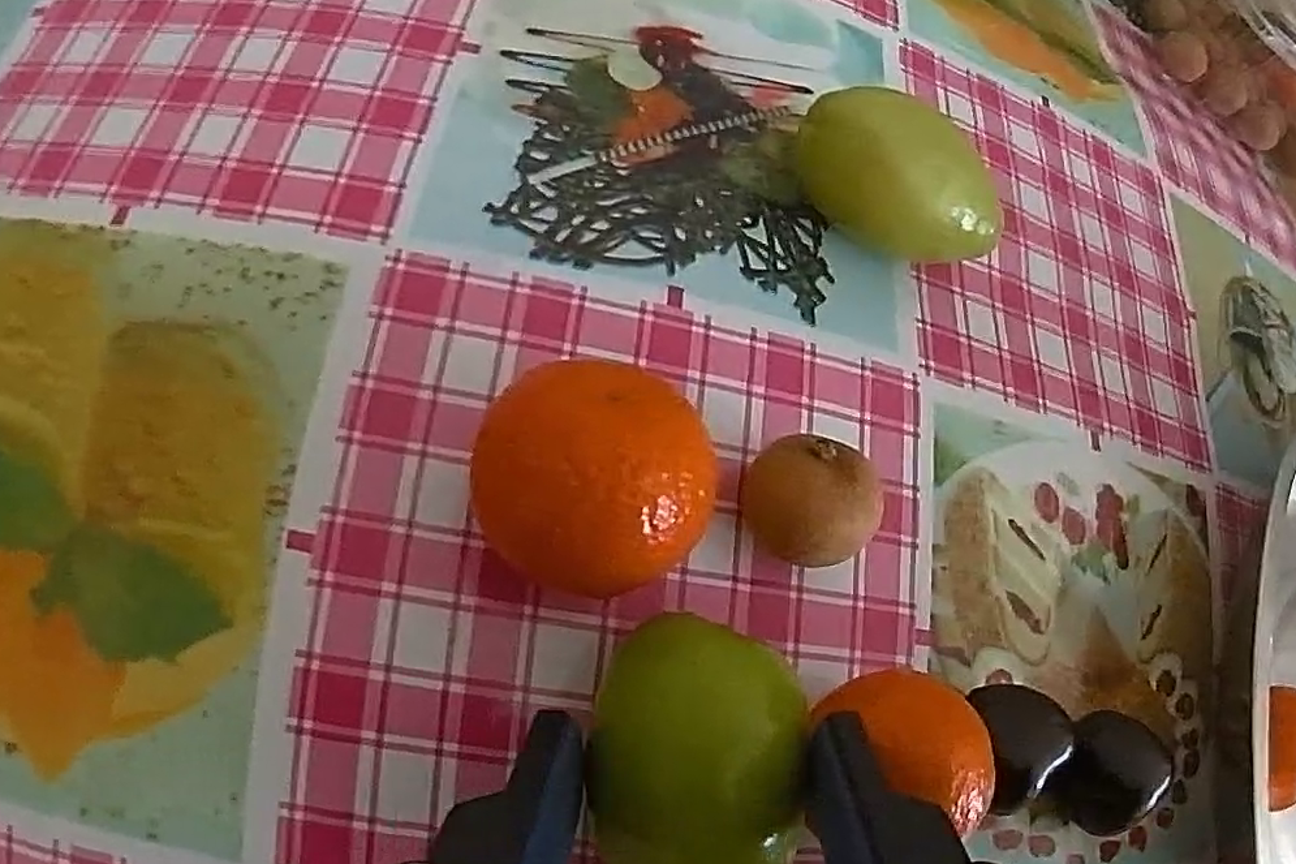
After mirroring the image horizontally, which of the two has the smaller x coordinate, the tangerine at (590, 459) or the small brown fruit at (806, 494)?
The small brown fruit
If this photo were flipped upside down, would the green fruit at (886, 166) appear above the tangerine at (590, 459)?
No
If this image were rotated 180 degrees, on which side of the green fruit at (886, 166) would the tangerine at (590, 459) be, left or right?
Right
